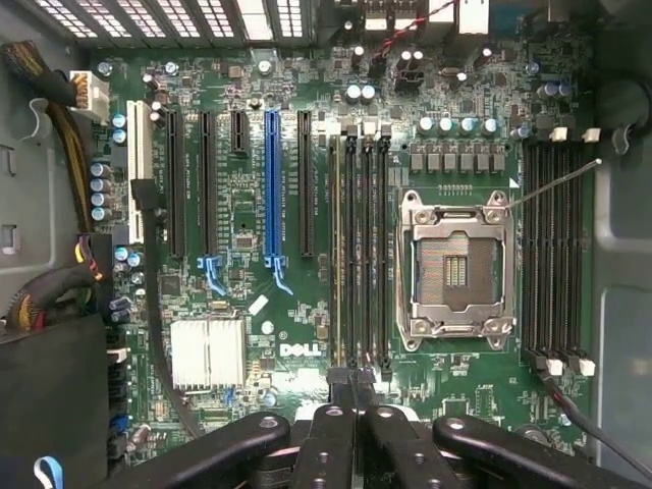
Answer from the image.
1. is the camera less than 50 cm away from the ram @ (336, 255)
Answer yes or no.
Yes
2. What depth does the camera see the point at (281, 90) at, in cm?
Around 25.4 cm
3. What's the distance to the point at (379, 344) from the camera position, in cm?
Around 25.8 cm
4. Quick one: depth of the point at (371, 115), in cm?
Around 25.6 cm
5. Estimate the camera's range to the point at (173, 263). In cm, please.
Around 25.8 cm
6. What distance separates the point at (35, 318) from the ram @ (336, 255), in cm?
Around 16.3 cm
